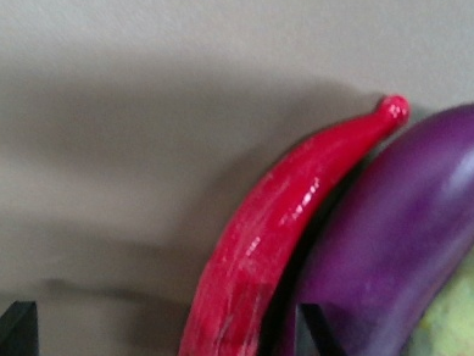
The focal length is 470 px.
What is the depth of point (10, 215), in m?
0.155
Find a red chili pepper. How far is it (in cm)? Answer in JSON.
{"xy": [244, 270], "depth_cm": 15.3}
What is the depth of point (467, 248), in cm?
14.1
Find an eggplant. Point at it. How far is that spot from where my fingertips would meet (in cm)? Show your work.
Where the fingertips would meet: at (167, 316), depth: about 16.4 cm
Eggplant: at (422, 202), depth: about 13.4 cm
Forward = object depth - fingertip depth = 13.4 - 16.4 = -3.0 cm
Right of the fingertips: about 7.4 cm
Down from the fingertips: about -4.4 cm
Distance = sqrt(forward^2 + right^2 + down^2) = sqrt((-3.0)^2 + 7.4^2 + (-4.4)^2) = 9.1 cm
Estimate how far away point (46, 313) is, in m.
0.166
